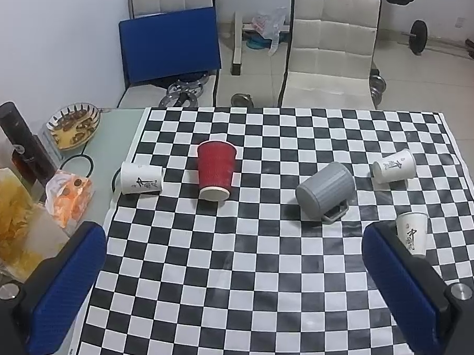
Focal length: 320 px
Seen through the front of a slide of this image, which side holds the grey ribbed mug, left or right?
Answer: right
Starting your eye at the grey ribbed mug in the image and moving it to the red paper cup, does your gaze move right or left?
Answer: left
